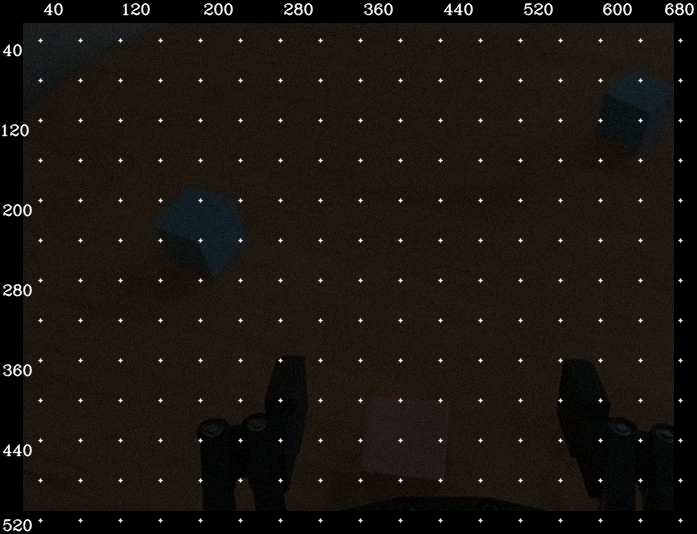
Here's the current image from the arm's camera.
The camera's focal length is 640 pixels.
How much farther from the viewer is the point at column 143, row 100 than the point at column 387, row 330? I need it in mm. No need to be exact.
Roughly 144 millimeters.
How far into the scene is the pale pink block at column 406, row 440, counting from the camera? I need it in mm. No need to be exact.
Roughly 242 millimeters.
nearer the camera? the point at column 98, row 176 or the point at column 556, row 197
The point at column 556, row 197.
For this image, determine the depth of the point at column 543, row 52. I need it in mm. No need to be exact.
Roughly 436 millimeters.
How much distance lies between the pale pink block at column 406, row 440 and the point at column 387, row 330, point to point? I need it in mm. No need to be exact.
Roughly 74 millimeters.
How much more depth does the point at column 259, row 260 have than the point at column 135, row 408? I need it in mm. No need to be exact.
Roughly 47 millimeters.
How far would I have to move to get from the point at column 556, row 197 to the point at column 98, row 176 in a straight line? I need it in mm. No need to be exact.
Roughly 278 millimeters.
